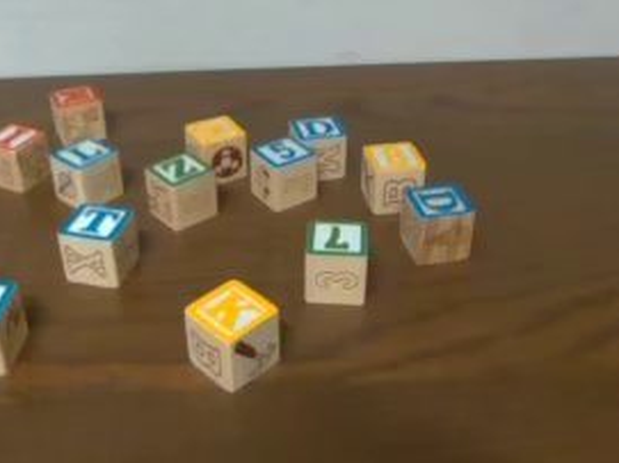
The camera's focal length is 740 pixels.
Q1. Could you estimate how far the block at column 234, row 345 is from the camera? No need to be exact.
A1. 30 centimeters.

Q2. Planning a pinch grasp on the block at column 234, row 345: how wide is it? No need to be exact.
A2. 4 centimeters.

